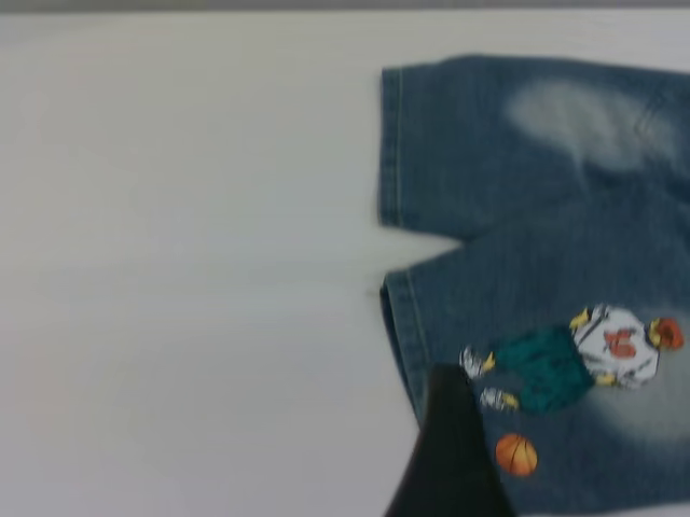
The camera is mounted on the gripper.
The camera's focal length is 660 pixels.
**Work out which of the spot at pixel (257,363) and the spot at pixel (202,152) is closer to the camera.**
spot at pixel (257,363)

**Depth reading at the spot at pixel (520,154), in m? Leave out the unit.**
0.587

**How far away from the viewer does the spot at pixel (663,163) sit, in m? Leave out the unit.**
0.595

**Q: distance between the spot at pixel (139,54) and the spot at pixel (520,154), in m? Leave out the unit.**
0.370

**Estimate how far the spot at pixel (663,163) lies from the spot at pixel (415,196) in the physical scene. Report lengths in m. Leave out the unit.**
0.229

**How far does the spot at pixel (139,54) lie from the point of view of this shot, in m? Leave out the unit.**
0.637

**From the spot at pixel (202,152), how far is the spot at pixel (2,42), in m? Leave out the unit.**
0.237

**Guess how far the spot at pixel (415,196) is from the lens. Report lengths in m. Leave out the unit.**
0.558

